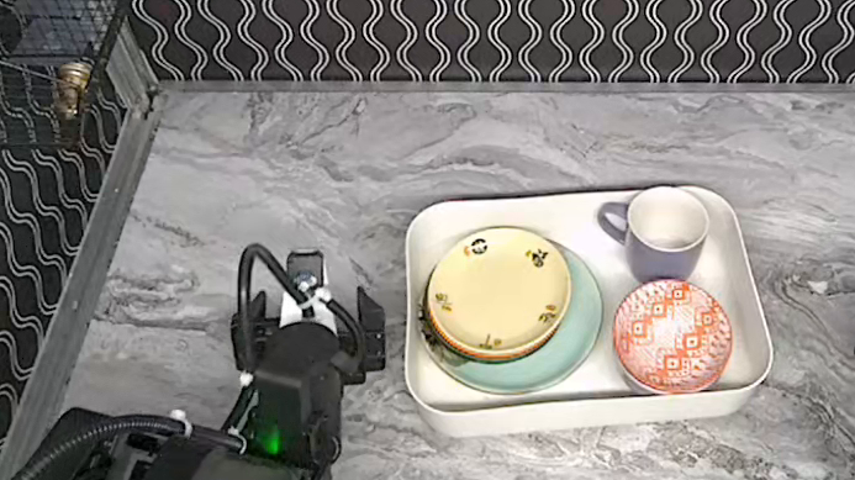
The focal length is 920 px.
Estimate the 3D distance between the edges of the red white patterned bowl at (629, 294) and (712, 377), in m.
0.117
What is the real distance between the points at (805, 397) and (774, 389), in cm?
3.2
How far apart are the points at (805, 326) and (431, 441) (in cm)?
42.3
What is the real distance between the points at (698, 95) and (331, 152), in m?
0.486
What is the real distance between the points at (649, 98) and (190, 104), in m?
0.607
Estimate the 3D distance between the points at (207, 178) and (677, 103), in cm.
60.6
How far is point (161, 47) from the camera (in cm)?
122.3
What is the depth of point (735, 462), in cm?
91.0
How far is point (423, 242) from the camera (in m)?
1.001
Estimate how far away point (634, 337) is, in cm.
94.0
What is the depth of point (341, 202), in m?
1.107
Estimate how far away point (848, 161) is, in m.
1.160
